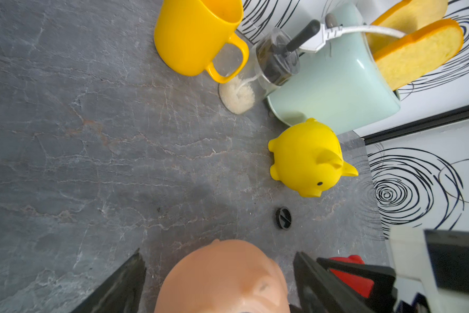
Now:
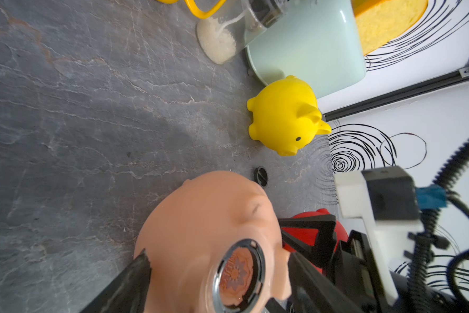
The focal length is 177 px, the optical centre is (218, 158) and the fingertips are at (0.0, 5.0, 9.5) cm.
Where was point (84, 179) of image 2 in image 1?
[125, 234]
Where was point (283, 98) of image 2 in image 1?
[302, 143]
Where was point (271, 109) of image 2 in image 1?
[291, 154]
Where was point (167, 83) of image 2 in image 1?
[192, 142]
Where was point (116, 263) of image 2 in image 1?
[145, 306]
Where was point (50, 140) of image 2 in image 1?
[103, 205]
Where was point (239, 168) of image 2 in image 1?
[260, 210]
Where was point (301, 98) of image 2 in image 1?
[321, 144]
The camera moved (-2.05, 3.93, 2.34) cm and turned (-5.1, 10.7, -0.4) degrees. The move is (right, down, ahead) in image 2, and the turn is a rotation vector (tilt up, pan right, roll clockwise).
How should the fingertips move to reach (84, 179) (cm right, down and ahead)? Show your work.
Same point in image 1: (125, 234)
Lens distortion: small, but non-square pixels can throw off triangulation
Depth by eye ≈ 13.7 cm
Right of the camera = (x - centre x) × depth / focal length = (84 - 218) × 13.7 / 177 = -10.4 cm
Down from the camera = (y - centre y) × depth / focal length = (179 - 158) × 13.7 / 177 = 1.6 cm
Offset = (right, down, depth) - fingertips = (-10.4, 1.6, 13.7) - (0.0, 5.0, 9.5) = (-10.4, -3.4, 4.2) cm
Between the fingers? no
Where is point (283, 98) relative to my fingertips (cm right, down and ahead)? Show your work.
Same point in image 1: (302, 143)
Lens distortion: small, but non-square pixels can throw off triangulation
Depth by eye ≈ 26.8 cm
Right of the camera ≈ 9.9 cm
Down from the camera ≈ -8.6 cm
Offset = (right, down, depth) - fingertips = (9.9, -8.6, 26.8) - (0.0, 5.0, 9.5) = (9.9, -13.6, 17.3) cm
Between the fingers? no
